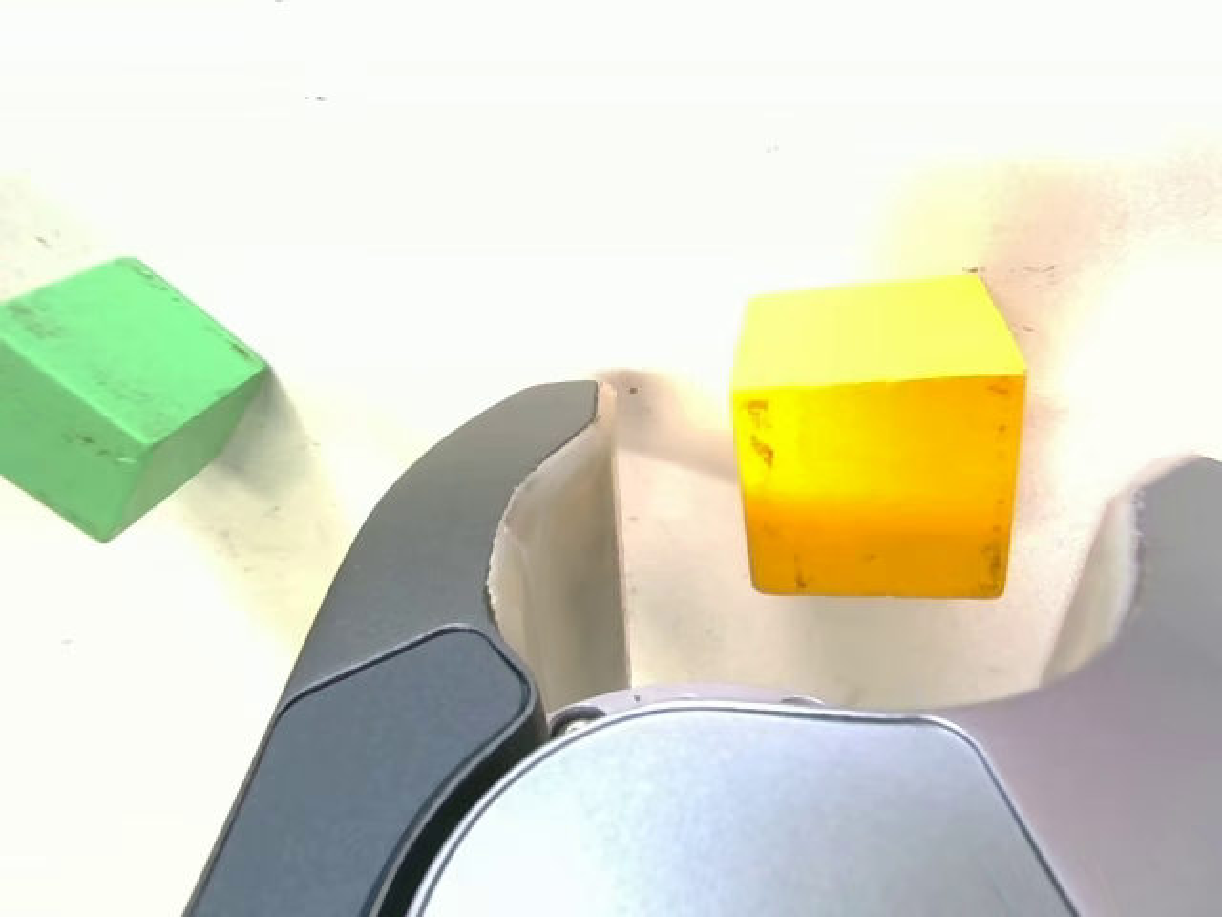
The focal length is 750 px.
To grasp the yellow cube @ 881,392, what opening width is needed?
40 millimetres wide.
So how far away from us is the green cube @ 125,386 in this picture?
It's roughly 151 millimetres from the lens.
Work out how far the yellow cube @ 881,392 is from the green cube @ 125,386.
Straight line: 144 millimetres.
